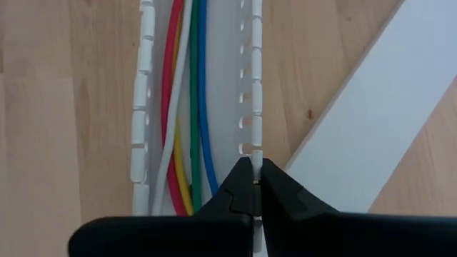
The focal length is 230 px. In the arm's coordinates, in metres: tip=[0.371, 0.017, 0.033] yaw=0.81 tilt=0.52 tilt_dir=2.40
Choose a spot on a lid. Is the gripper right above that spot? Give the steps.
Lid: at (386, 113)
Where the gripper would land: (248, 168)
Gap right in the picture ≈ 0.089 m
Gap up in the picture ≈ 0.035 m
Picture right, in the arm's axes = (cos(yaw), sin(yaw)) = (cos(0.81), sin(0.81)) = (0.689, 0.724)
Picture up, in the arm's axes = (-sin(yaw), cos(yaw)) = (-0.724, 0.689)
Move = gap right × picture right + gap up × picture up = 0.089 × (0.689, 0.724) + 0.035 × (-0.724, 0.689) = (0.036, 0.089) m
Target = tip + move = (0.371, 0.017) + (0.036, 0.089) = (0.407, 0.106) m
Distance to move = √(0.036² + 0.089²) = 0.096 m
Lined up (within 0.02 m)? 0.096 ≥ 0.02, so no
